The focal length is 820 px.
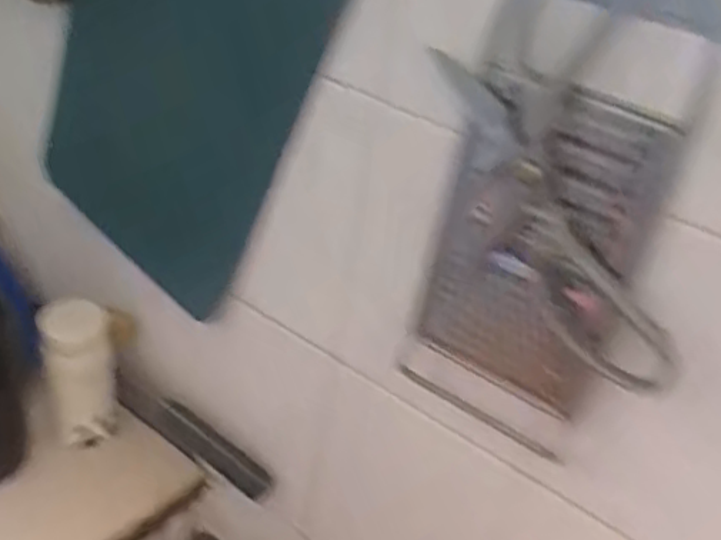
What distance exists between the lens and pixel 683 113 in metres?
0.390

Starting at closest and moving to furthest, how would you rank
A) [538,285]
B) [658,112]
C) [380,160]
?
1. [658,112]
2. [538,285]
3. [380,160]

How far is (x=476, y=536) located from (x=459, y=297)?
205 millimetres

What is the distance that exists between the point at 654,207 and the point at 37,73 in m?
0.674

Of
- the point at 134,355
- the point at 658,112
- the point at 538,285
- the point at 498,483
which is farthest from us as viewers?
the point at 134,355

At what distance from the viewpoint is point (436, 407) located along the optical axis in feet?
1.788

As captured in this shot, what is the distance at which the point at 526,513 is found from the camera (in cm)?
55.7

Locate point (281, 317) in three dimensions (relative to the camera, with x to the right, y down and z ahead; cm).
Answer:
(-5.8, 3.5, 60.0)

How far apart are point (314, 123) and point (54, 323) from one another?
0.307 meters

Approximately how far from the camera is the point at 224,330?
640mm

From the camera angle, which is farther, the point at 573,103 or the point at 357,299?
the point at 357,299

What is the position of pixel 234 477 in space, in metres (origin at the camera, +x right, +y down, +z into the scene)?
(-0.106, 0.175, 0.689)

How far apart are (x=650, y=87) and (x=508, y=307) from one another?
5.64 inches

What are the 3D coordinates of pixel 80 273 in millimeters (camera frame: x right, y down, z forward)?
(-366, 5, 1046)

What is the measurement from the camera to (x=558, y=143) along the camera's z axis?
42.3cm

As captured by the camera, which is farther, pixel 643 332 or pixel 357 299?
pixel 357 299

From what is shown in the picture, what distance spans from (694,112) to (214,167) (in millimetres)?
706

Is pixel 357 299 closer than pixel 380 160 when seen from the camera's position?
No

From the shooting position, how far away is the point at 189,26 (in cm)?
74.4

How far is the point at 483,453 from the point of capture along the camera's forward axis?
55.1 centimetres

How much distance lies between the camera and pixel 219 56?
2.644 ft

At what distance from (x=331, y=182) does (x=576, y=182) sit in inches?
6.81

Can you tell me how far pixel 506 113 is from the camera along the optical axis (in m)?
0.434
